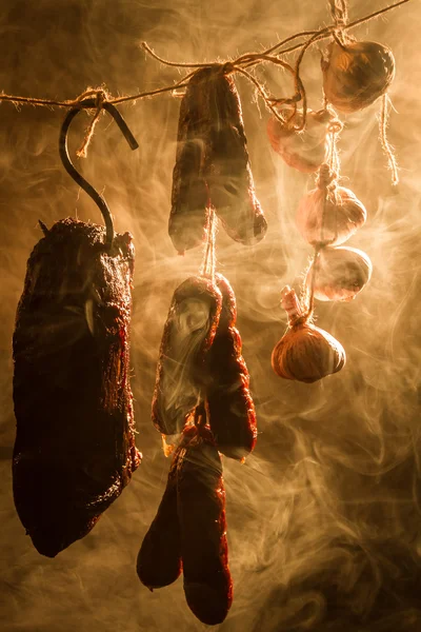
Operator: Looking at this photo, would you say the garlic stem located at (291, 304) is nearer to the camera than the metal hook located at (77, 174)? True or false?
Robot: false
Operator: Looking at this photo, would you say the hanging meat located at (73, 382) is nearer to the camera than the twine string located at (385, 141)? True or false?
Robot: true
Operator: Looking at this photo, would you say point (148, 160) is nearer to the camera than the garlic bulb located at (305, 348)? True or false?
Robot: false
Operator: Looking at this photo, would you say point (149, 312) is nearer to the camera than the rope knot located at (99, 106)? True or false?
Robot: false
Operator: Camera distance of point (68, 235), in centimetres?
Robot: 47.5 centimetres
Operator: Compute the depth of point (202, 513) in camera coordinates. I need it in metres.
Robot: 0.484 metres
